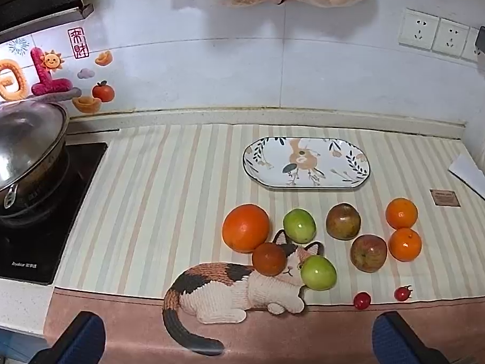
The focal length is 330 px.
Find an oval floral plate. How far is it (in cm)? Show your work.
Pixel: (277, 162)
Edge pixels: (242, 161), (369, 164)
Apparent span = √((369 - 242)² + (164 - 161)²) = 127 px
Real span ≈ 28.2 cm
Depth = focal length × real span / apparent span = 330 × 28.2 / 127 = 73.3 cm
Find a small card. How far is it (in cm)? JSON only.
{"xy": [446, 198], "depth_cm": 64.9}
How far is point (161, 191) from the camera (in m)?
0.680
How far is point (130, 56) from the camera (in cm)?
67.2
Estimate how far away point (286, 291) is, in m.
0.533
